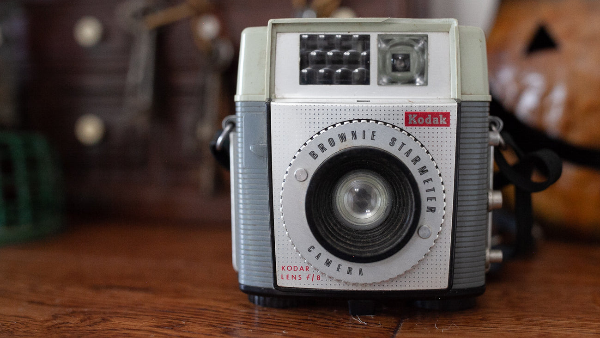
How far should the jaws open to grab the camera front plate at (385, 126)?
The estimated width of the camera front plate at (385, 126) is 0.067 m.

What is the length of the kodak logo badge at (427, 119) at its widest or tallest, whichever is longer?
The overall length of the kodak logo badge at (427, 119) works out to 0.015 m.

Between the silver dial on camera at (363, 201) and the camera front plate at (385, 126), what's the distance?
The estimated distance from the camera front plate at (385, 126) to the silver dial on camera at (363, 201) is 0.028 m.

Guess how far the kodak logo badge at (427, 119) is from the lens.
The distance from the camera to the kodak logo badge at (427, 119) is 0.244 m.

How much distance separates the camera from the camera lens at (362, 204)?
The estimated depth of the camera lens at (362, 204) from the camera is 0.249 m.

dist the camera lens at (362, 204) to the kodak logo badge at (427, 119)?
The Euclidean distance from the camera lens at (362, 204) to the kodak logo badge at (427, 119) measures 0.037 m.

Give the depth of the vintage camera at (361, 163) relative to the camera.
The vintage camera at (361, 163) is at a depth of 0.247 m.

